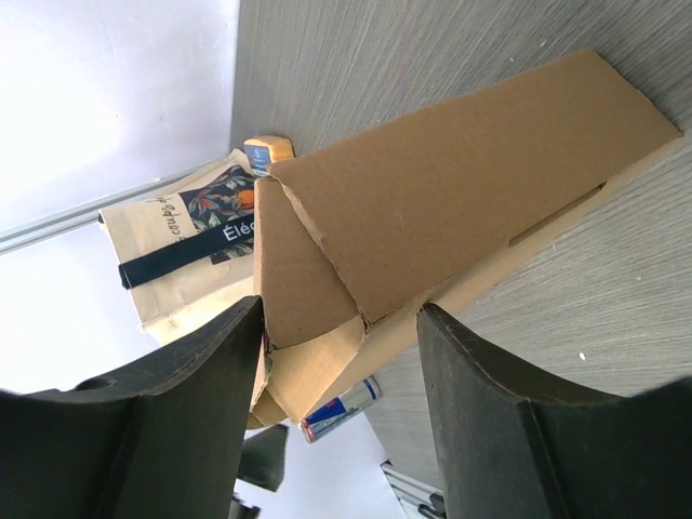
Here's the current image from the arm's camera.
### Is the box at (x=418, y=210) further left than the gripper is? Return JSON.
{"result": false}

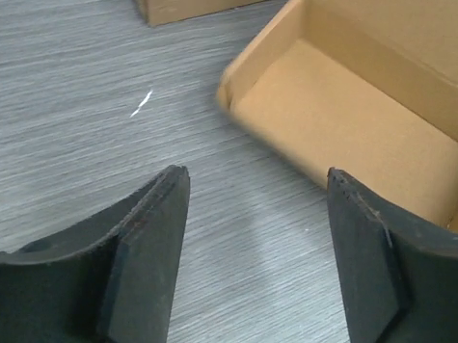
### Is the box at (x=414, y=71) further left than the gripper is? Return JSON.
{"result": false}

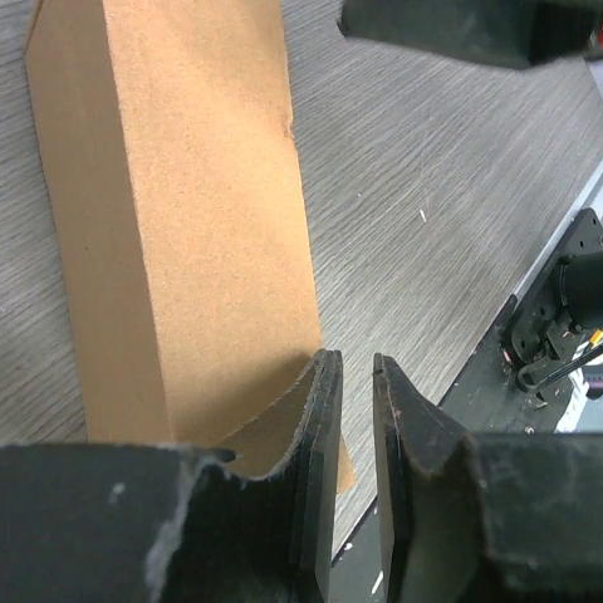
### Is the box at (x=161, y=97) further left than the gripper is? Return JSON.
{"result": true}

